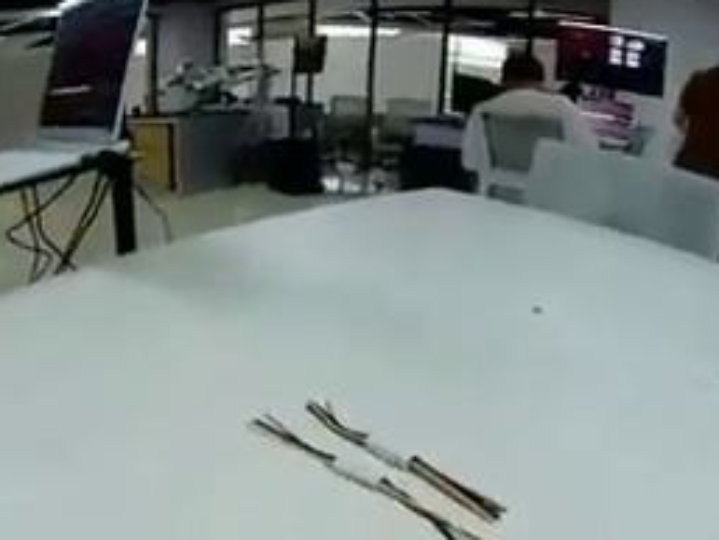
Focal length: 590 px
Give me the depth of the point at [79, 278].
0.682 meters or so.
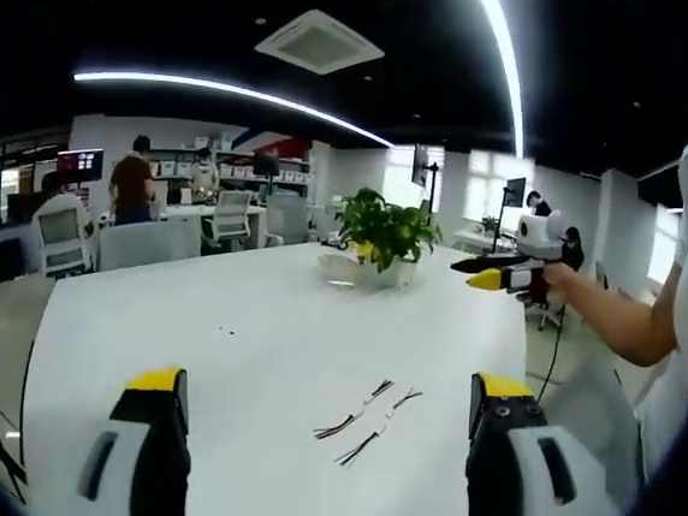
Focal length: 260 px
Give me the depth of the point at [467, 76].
2.298 meters or so.
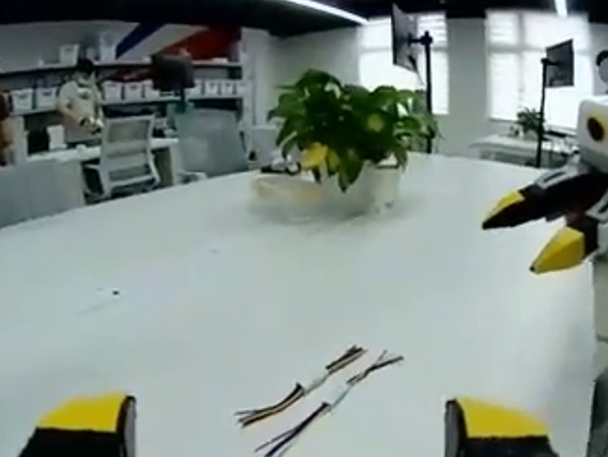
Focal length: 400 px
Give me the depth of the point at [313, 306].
0.506 meters or so.
